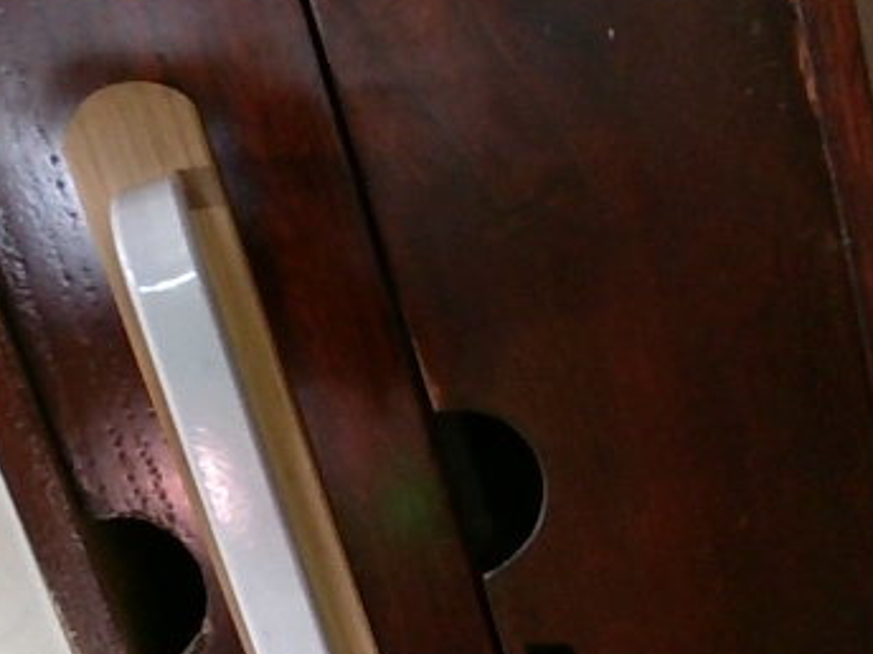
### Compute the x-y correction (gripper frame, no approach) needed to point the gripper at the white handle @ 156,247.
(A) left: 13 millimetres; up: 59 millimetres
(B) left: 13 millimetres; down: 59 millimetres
(A) left: 13 millimetres; up: 59 millimetres

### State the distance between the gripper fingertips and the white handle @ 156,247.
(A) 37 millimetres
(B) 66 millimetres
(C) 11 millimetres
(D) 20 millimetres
(B) 66 millimetres

